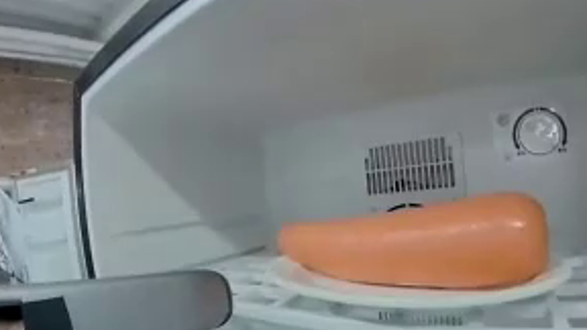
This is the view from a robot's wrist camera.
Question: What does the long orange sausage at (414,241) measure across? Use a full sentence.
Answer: A grasp on the long orange sausage at (414,241) requires a jaw opening of about 1.6 inches.

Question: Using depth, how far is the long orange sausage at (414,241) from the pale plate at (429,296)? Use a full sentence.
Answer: The straight-line distance between the long orange sausage at (414,241) and the pale plate at (429,296) is 1.1 inches.

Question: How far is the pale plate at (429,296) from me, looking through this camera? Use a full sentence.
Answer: The camera is separated from the pale plate at (429,296) by 5.8 inches.

